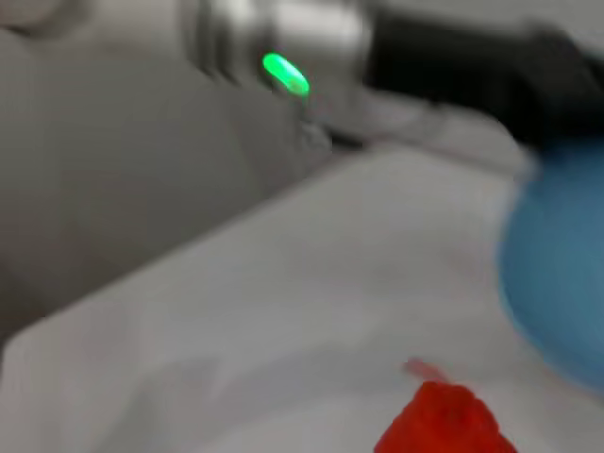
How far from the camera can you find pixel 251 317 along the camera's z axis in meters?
0.516

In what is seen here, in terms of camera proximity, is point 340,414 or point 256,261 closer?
point 340,414

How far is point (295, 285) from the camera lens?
533 millimetres

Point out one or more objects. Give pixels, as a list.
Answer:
- bowl [558,274]

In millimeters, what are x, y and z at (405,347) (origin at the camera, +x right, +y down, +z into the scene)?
(71, 88, 421)

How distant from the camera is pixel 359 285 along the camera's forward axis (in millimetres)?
501

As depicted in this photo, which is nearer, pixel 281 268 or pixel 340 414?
pixel 340 414

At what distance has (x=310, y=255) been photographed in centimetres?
56.7

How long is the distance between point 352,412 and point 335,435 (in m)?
0.019

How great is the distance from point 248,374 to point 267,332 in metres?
0.046

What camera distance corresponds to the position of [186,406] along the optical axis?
0.447 metres

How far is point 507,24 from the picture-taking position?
1.737 ft

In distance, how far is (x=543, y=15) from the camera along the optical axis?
1.616 feet

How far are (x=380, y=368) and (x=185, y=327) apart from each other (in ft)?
0.690

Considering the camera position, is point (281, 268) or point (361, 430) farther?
point (281, 268)

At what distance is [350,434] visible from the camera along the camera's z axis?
1.226 feet

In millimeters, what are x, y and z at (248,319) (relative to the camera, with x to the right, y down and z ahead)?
(-54, 82, 514)
